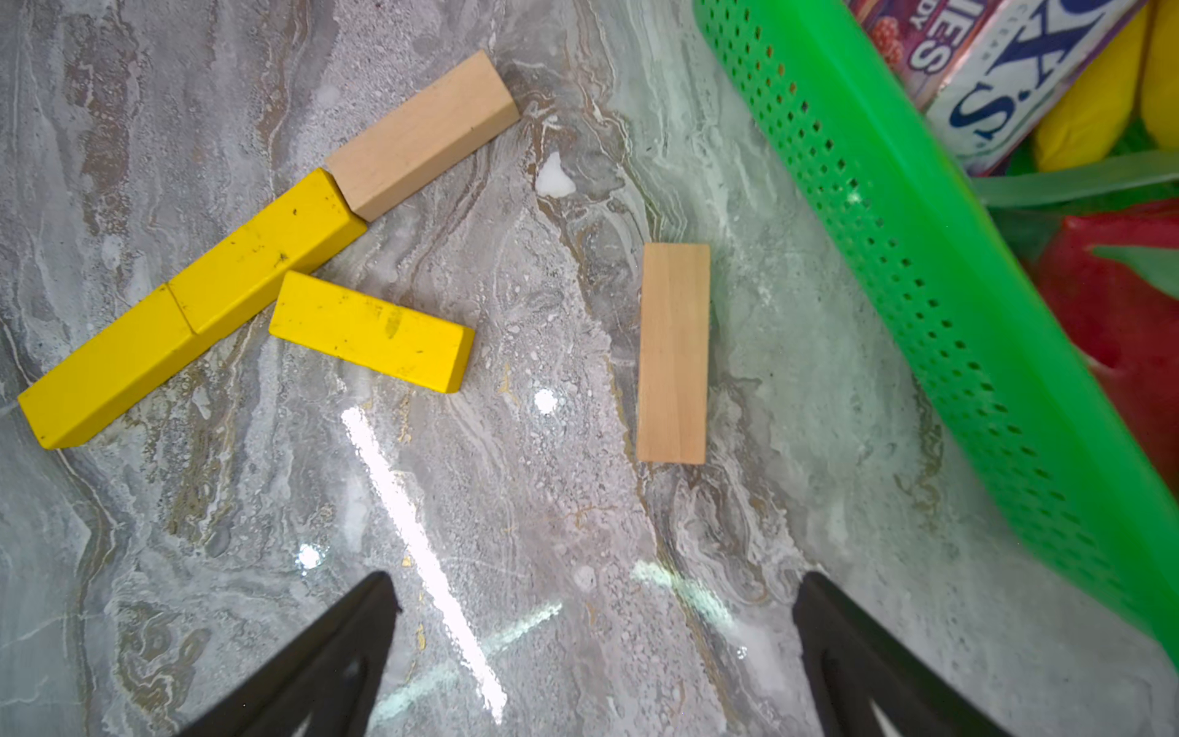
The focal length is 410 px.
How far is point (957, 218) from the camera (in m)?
0.092
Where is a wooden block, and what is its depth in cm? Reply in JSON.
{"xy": [673, 311], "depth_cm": 18.0}
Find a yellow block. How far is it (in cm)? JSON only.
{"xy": [329, 318], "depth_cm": 19.0}
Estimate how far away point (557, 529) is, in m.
0.192
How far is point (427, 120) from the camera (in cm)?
19.2
